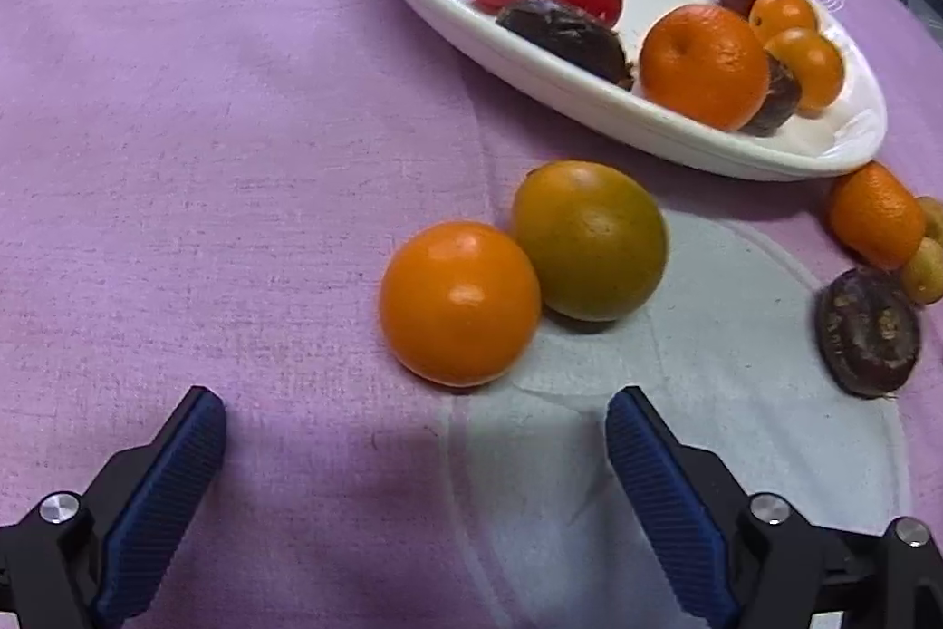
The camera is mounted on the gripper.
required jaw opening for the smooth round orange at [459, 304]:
3.3cm
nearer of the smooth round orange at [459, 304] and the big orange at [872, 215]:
the smooth round orange
